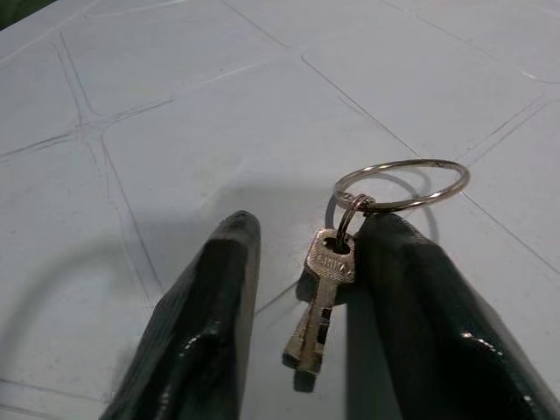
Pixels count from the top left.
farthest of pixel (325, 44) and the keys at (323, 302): pixel (325, 44)
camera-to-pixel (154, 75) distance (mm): 179
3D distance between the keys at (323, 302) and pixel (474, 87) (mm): 149
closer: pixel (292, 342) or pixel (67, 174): pixel (292, 342)
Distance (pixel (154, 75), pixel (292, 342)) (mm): 151
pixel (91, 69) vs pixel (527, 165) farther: pixel (91, 69)
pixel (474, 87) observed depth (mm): 178
